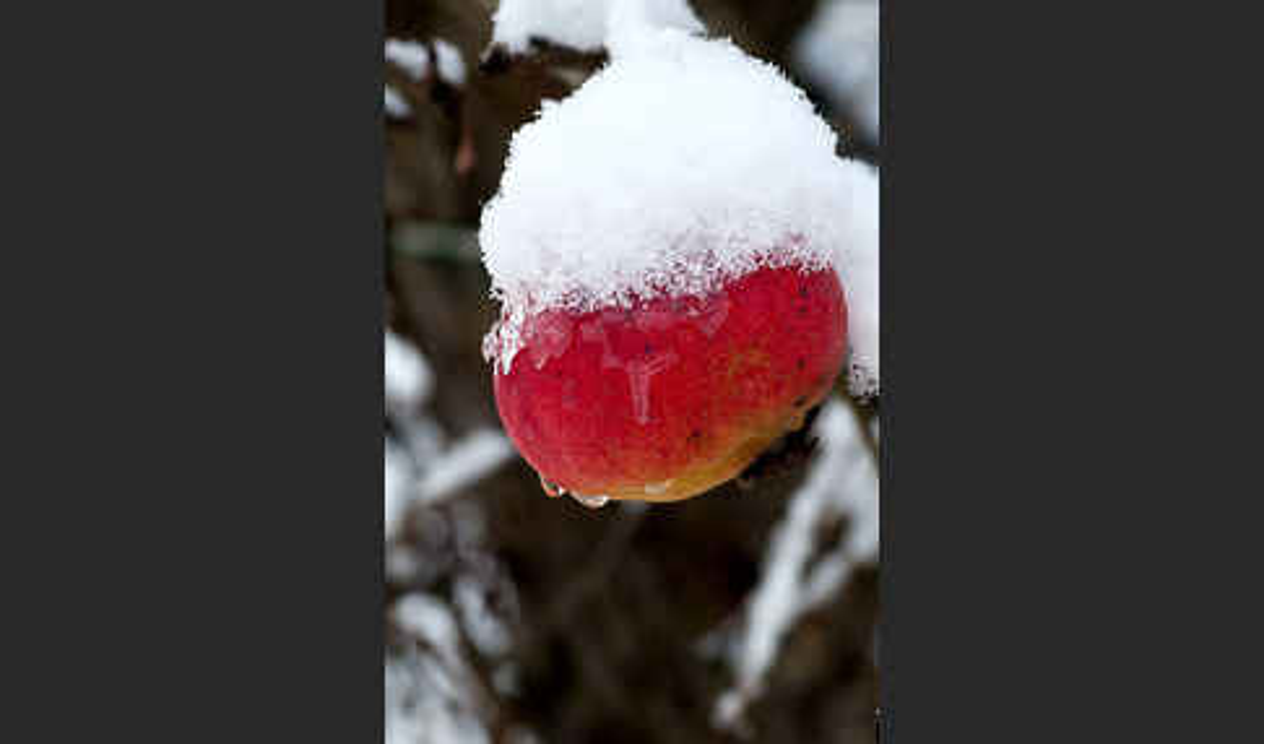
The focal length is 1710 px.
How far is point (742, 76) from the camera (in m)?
0.33
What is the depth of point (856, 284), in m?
0.36
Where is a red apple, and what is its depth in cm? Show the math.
Location: (672, 383)
Endpoints: (508, 433), (846, 326)
Size in pixels = √((846 − 508)² + (433 − 326)²) = 355 px
Real size ≈ 6.8 cm
Distance = focal length × real size ÷ size in pixels = 1710 × 6.8 ÷ 355 = 32.8 cm
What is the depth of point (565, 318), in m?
0.33
